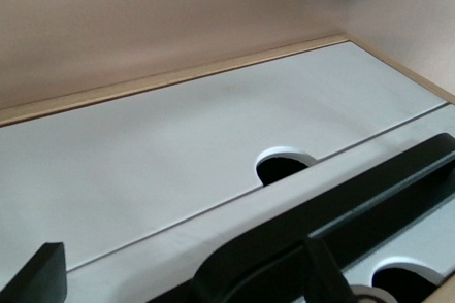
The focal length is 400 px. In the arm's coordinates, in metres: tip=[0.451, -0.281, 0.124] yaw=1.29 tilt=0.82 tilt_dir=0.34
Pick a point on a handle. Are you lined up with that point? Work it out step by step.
Handle: at (342, 210)
Where the gripper would land, going straight down: (185, 248)
Gap right in the image ≈ 0.067 m
Gap up in the image ≈ -0.001 m
Image right, in the arm's axes = (cos(yaw), sin(yaw)) = (cos(1.29), sin(1.29)) = (0.277, 0.961)
Image up, in the arm's axes = (-sin(yaw), cos(yaw)) = (-0.961, 0.277)
Move = gap right * image right + gap up * image up = 0.067 * (0.277, 0.961) + (-0.001) * (-0.961, 0.277) = (0.020, 0.064) m
Goal = tip + move = (0.451, -0.281) + (0.020, 0.064) = (0.471, -0.217) m
Distance to move = sqrt(0.020^2 + 0.064^2) = 0.067 m
Lined up (within 0.02 m)? 0.067 >= 0.02, so no
